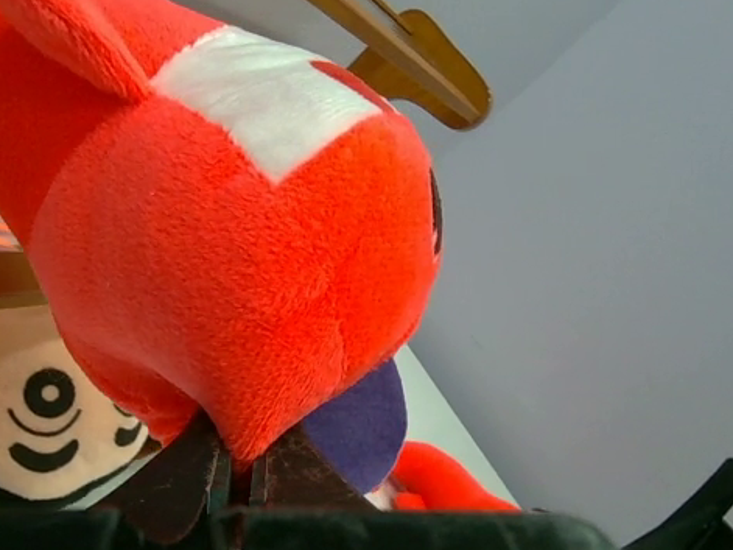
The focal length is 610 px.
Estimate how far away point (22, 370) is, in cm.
26.1
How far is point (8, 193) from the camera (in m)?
0.132
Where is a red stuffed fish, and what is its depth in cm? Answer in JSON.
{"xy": [218, 204], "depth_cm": 10.1}
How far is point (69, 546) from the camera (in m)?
0.033
